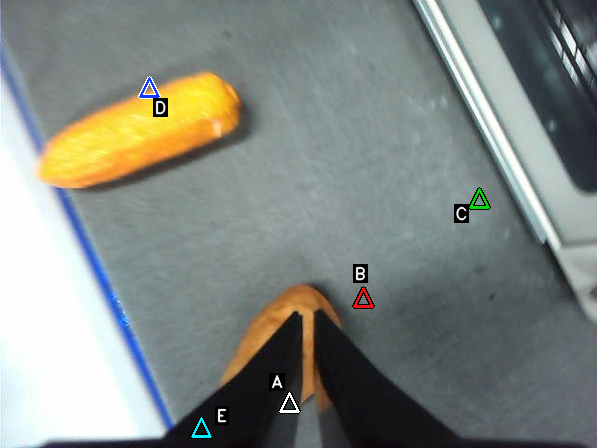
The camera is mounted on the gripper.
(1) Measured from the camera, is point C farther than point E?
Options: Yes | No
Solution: Yes
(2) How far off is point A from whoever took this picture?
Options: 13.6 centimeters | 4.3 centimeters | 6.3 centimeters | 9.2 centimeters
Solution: 9.2 centimeters
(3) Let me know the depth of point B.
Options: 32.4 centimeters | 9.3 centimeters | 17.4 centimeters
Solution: 32.4 centimeters
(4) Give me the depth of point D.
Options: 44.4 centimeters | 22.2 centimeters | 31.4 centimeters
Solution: 31.4 centimeters
